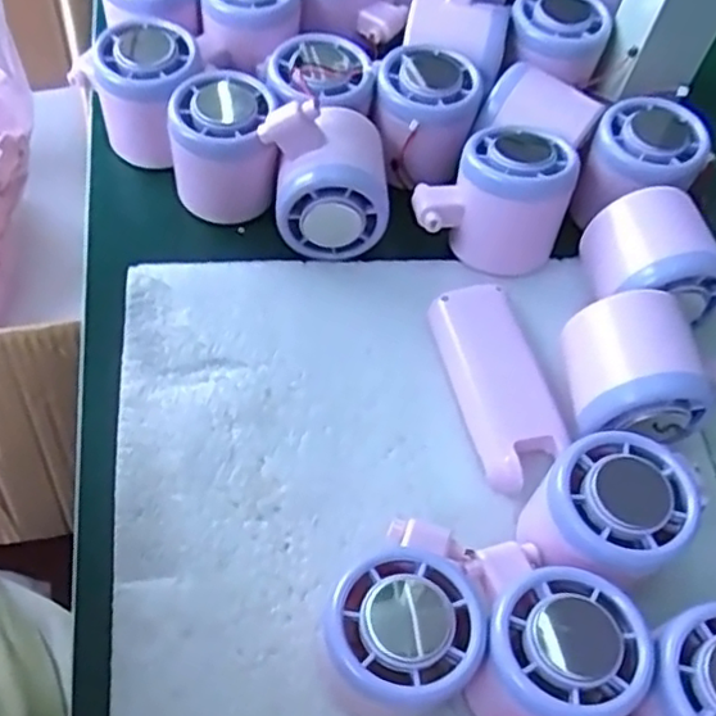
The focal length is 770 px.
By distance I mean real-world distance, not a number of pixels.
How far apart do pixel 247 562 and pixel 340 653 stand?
0.08 meters

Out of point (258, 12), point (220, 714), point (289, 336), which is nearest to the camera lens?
point (220, 714)

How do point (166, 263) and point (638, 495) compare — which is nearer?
point (638, 495)

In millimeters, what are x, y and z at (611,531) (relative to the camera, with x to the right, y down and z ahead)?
(93, 65, 285)

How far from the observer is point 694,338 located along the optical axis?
0.39 m

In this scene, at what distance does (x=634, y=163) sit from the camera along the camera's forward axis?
0.42 m

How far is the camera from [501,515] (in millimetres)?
344

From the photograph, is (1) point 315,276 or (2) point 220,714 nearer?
(2) point 220,714

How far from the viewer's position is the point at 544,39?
47.4 cm

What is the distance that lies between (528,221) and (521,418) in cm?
10.5

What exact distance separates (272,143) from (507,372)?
6.28 inches

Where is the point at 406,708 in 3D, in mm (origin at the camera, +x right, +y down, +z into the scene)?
(19, 138, 287)

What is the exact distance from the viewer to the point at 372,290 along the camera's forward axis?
0.41m

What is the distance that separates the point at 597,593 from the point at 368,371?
15.6 cm

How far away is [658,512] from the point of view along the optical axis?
28.9 centimetres

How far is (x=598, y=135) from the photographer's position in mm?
435

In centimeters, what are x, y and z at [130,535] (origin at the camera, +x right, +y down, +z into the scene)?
(-9.9, 7.7, 32.0)

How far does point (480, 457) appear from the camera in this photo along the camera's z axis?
1.150ft

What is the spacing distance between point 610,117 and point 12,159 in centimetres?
42.1

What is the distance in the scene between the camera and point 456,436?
0.36 m

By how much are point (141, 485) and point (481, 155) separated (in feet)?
0.75

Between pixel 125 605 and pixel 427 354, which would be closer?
pixel 125 605

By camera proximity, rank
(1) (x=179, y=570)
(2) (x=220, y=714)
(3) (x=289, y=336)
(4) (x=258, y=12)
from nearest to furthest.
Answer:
(2) (x=220, y=714), (1) (x=179, y=570), (3) (x=289, y=336), (4) (x=258, y=12)
